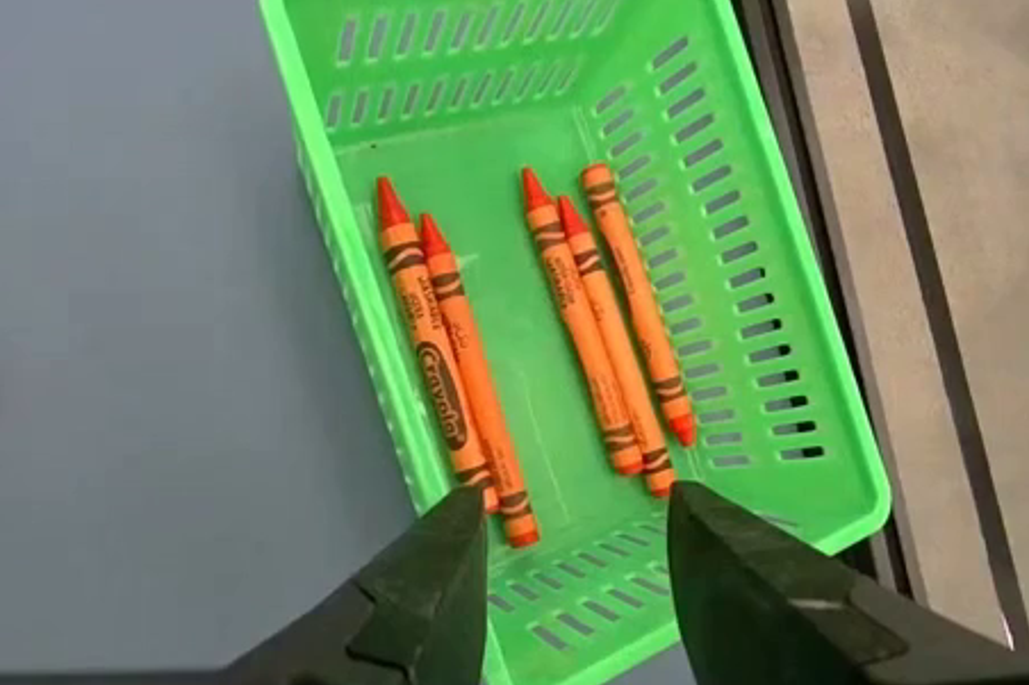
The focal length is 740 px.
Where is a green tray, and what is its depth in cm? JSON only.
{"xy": [451, 87], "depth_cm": 19.1}
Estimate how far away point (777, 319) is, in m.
0.198
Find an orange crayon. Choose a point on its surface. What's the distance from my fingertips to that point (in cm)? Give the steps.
Where the fingertips would meet: at (575, 530), depth ~ 10.9 cm
Orange crayon: at (599, 185), depth ~ 21.5 cm
Forward = object depth - fingertip depth = 21.5 - 10.9 = 10.6 cm
Right of the fingertips ~ 1.8 cm
Down from the fingertips ~ -8.2 cm
Straight-line distance = sqrt(forward**2 + right**2 + down**2) = sqrt(10.6**2 + 1.8**2 + (-8.2)**2) = 13.5 cm
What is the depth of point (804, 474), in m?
0.196
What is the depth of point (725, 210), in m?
0.194
